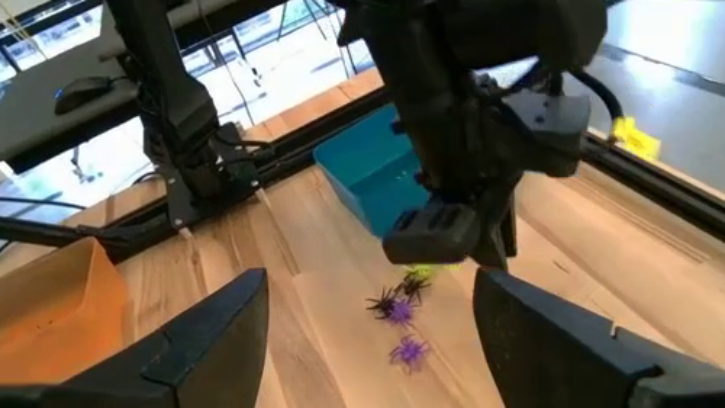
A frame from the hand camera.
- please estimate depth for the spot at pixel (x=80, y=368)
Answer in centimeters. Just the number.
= 47
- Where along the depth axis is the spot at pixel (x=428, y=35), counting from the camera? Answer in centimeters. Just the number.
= 27
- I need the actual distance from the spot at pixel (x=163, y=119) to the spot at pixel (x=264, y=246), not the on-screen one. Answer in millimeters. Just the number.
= 177
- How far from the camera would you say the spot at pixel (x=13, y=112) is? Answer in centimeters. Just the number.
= 100
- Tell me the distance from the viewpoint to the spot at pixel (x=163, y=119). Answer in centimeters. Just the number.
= 50
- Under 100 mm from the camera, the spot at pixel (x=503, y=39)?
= no
